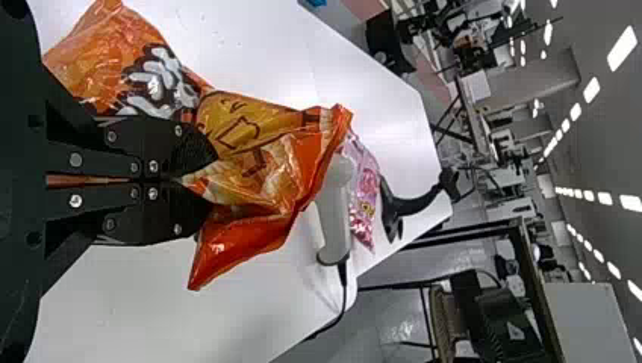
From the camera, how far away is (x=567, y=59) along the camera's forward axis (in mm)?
6423

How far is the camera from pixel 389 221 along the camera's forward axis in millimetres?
786

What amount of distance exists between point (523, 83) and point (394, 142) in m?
7.301

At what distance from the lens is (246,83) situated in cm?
41.8

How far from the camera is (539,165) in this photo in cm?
633.0

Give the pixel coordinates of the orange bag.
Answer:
(265,162)

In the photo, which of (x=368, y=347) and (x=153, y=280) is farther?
(x=368, y=347)

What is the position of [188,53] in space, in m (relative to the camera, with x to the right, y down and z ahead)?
(-0.142, -0.136, 0.350)

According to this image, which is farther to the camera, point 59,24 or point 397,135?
point 397,135

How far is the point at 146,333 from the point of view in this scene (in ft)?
0.875

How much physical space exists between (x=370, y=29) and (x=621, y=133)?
438.8cm

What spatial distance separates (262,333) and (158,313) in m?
0.132

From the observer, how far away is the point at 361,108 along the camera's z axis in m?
0.871

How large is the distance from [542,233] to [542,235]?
26mm

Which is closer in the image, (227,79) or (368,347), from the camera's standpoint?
(227,79)

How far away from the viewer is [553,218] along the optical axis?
20.133 feet

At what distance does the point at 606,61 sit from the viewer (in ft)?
16.736

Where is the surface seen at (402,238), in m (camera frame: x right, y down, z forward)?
(0.210, 0.152, 0.852)
